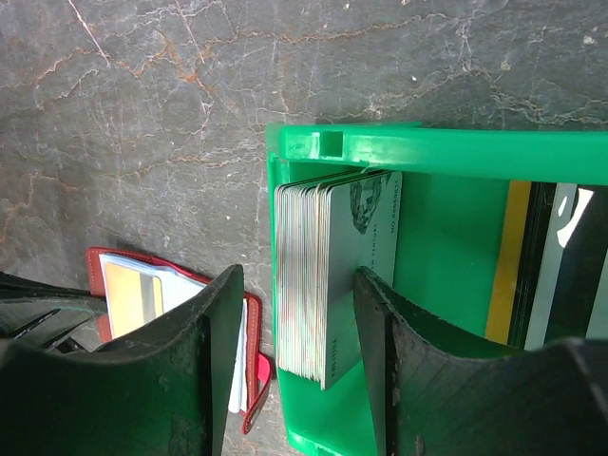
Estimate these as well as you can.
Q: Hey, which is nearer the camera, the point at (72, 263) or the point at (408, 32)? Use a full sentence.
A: Comparing the point at (72, 263) with the point at (408, 32), the nearer to the camera is the point at (408, 32).
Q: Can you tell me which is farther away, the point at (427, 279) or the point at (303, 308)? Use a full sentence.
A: Ranking the point at (427, 279) and the point at (303, 308) by depth, the farther comes out as the point at (427, 279).
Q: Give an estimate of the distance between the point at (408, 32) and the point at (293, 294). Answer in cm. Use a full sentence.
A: The estimated distance from the point at (293, 294) to the point at (408, 32) is 12.0 cm.
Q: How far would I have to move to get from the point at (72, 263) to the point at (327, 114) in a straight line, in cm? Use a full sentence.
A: The point at (327, 114) lies at a distance from the point at (72, 263) of about 30.6 cm.
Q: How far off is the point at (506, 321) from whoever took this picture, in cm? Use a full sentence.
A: The depth of the point at (506, 321) is 16.3 cm.
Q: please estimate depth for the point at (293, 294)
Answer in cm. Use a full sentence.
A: The camera sees the point at (293, 294) at a depth of 14.3 cm.
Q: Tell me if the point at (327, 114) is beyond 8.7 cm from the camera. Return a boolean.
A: true
